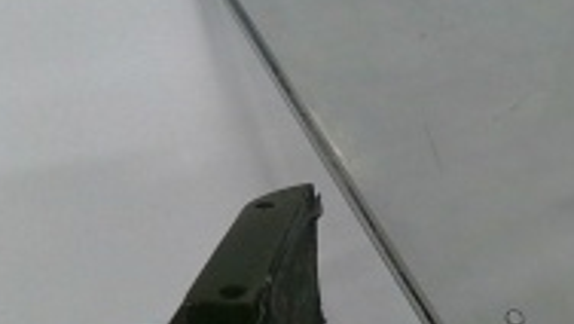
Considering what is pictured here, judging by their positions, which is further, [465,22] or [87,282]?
[465,22]

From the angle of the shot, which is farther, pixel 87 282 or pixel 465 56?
pixel 465 56

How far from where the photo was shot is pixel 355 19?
0.158m

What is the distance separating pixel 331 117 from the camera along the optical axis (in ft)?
0.485

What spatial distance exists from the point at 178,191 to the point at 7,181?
0.030 m

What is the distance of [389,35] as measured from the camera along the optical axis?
0.519 feet

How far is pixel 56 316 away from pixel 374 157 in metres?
0.070

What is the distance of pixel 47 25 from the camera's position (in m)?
0.147

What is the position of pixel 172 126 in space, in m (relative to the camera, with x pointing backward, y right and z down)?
(-0.142, -0.022, -0.007)

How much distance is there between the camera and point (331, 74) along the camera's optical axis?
152mm

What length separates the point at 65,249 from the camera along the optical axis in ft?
0.428

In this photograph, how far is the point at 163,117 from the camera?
0.143 metres

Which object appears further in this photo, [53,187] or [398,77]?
[398,77]

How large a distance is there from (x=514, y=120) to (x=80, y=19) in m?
0.098

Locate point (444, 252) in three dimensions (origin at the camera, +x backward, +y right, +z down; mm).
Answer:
(-140, 34, 19)

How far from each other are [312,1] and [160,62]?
0.124 ft

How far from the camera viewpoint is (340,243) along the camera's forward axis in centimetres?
13.7

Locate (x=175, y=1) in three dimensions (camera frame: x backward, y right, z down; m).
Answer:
(-0.153, -0.023, -0.034)

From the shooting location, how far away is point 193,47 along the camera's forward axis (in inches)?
5.89

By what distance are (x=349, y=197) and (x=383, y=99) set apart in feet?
0.087

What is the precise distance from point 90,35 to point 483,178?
0.089 metres
